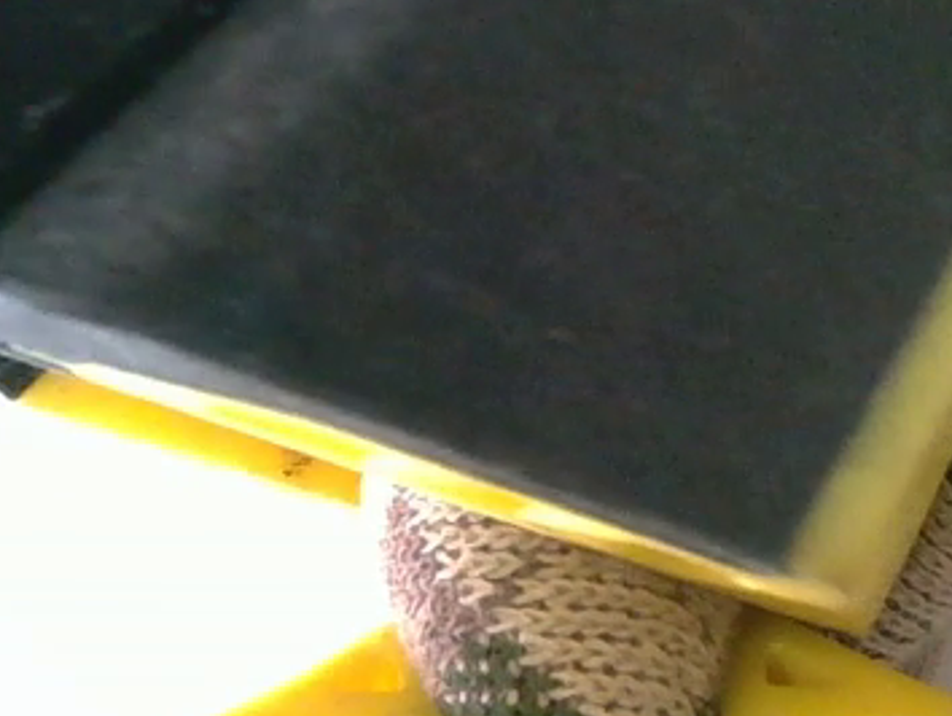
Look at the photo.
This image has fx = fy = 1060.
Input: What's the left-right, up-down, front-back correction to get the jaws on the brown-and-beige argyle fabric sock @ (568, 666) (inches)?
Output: 0.0in right, then 0.8in up, then 0.7in back
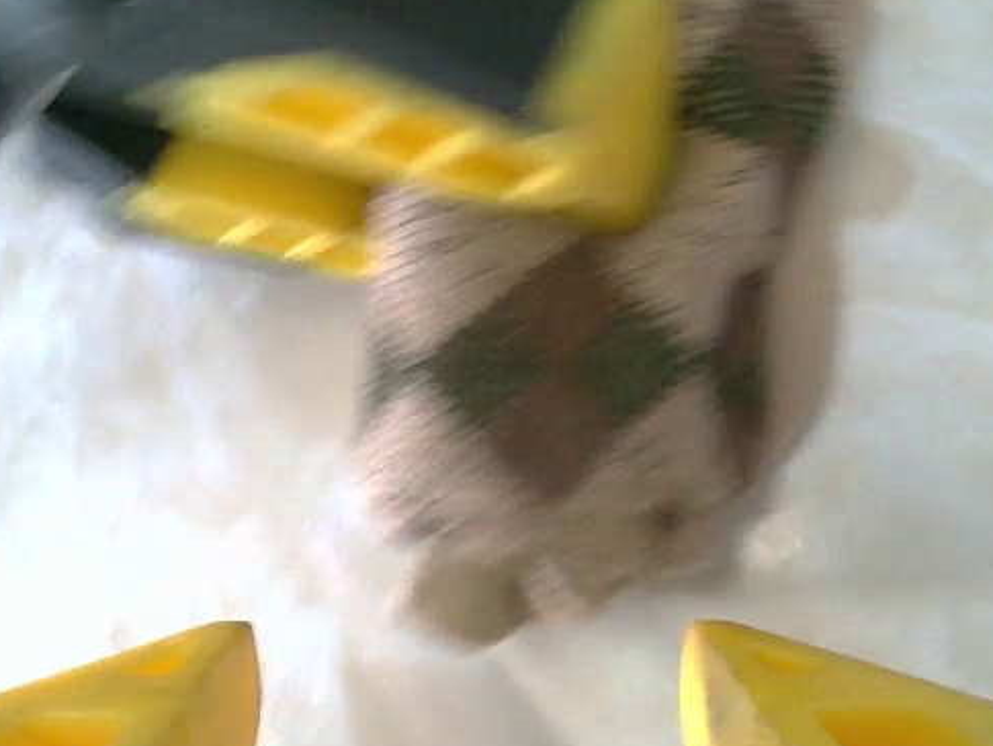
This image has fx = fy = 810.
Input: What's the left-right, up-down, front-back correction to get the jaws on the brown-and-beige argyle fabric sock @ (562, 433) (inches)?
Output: 0.5in right, then 0.7in up, then 0.8in forward
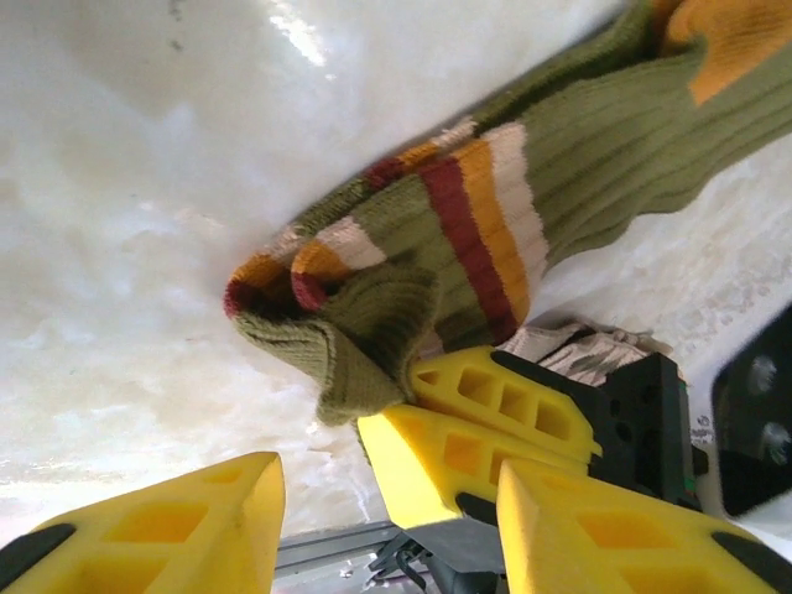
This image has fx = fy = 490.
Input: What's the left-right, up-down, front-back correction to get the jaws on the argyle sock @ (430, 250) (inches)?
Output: 0.4in right, then 1.0in up, then 2.3in forward
